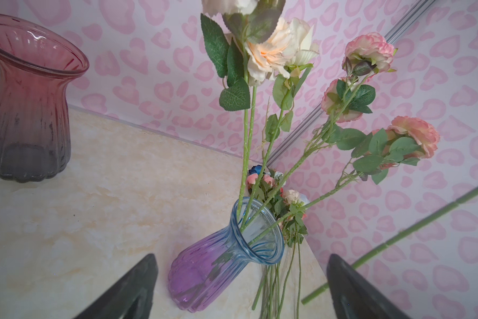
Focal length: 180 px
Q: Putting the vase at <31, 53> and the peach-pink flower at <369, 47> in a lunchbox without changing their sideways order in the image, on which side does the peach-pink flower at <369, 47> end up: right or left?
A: right
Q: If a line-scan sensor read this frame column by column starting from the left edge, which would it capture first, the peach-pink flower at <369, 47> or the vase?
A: the vase
